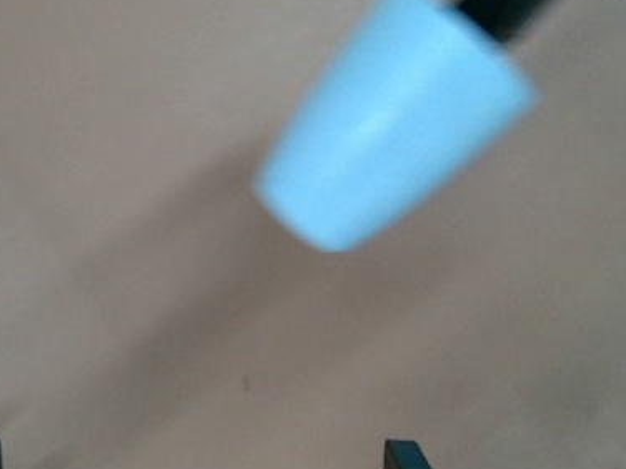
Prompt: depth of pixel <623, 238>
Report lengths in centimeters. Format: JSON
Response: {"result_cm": 83}

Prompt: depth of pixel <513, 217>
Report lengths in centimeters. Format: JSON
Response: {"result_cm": 80}

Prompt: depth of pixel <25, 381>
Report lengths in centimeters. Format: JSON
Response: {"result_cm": 65}

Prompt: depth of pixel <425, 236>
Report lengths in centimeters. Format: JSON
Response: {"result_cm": 77}

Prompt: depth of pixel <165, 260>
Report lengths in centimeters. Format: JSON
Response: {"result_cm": 69}

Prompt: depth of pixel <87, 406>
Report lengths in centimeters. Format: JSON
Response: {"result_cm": 67}

